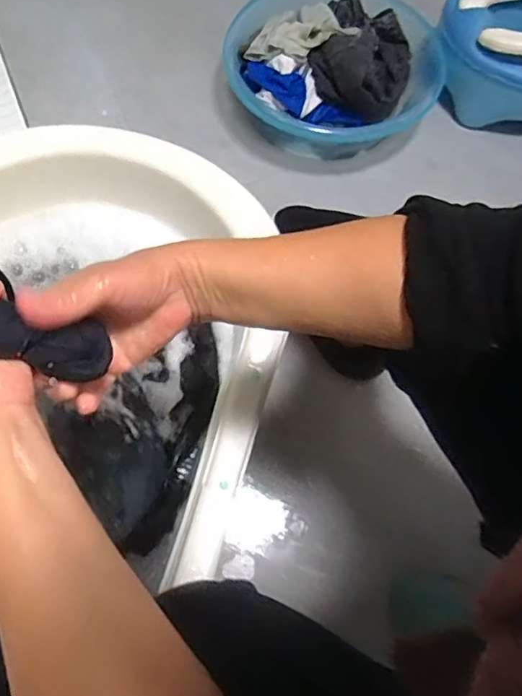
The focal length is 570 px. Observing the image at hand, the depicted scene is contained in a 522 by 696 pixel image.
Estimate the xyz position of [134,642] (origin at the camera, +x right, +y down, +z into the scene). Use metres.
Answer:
(-0.062, 0.133, 0.295)

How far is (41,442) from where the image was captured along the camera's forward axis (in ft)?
1.10

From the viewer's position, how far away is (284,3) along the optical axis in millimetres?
952

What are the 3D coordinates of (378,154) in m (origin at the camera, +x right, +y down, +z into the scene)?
(0.208, -0.352, 1.019)

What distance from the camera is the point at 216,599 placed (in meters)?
0.43

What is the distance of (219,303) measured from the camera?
39.7 centimetres

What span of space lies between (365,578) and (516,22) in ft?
3.00

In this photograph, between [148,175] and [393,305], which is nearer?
[393,305]

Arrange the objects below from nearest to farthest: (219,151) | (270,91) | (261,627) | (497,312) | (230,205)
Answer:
(497,312)
(261,627)
(230,205)
(270,91)
(219,151)

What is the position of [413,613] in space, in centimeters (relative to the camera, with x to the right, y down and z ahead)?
(16.1, 28.4, 75.6)

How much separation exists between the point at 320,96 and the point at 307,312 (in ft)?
2.23

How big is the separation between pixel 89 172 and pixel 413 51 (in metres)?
0.62

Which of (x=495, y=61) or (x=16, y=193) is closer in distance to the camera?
(x=16, y=193)

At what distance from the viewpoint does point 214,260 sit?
1.264 feet

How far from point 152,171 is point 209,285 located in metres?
0.42

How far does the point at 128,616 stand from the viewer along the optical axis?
30.3 centimetres

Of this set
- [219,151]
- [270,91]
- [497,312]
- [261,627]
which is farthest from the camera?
[219,151]

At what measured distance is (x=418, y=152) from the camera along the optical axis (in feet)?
3.38

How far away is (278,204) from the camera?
1045mm

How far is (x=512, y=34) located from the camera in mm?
896

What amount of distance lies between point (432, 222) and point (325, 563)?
1.823ft

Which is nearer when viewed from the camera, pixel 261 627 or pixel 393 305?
pixel 393 305

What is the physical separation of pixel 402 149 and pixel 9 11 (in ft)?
3.18
